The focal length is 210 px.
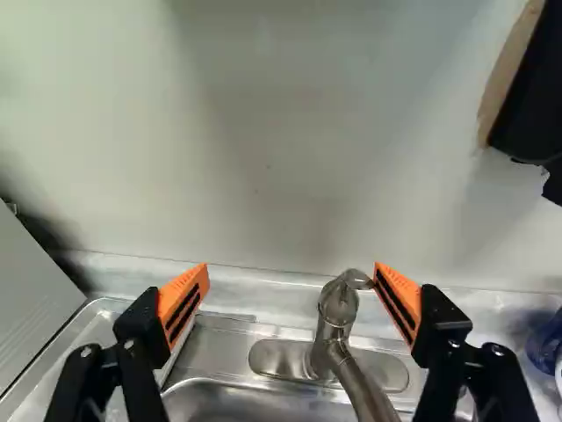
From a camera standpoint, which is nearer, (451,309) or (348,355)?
(451,309)

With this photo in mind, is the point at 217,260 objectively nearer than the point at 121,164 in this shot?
No

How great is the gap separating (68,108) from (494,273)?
25.94 inches

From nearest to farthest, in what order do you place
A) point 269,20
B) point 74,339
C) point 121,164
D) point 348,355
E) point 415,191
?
point 269,20 → point 348,355 → point 415,191 → point 121,164 → point 74,339

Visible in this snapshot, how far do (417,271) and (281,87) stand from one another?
0.341 m

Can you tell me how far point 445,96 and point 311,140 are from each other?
0.139 m

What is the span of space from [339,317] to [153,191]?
1.044 ft

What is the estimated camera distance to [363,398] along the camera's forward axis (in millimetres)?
168

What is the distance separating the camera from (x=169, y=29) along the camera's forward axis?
0.653ft

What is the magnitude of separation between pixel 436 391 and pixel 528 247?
1.168ft

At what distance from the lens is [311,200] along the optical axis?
29.4 centimetres

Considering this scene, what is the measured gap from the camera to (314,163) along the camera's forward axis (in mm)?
262

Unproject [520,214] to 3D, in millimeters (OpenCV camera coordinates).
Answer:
(298, -6, 262)

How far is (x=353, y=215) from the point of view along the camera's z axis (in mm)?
300

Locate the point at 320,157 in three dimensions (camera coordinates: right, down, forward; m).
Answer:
(0.038, -0.075, 0.257)

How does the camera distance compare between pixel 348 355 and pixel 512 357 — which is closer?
pixel 512 357

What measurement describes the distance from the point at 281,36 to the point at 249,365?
0.448 meters

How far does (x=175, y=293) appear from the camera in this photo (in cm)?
13.5

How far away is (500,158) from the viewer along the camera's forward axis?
230mm

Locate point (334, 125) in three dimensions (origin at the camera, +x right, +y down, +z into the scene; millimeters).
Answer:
(51, -105, 233)

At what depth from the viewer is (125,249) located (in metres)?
0.407

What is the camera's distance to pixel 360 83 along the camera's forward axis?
207 mm

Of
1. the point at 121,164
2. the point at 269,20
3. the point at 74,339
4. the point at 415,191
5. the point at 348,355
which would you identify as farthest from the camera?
the point at 74,339
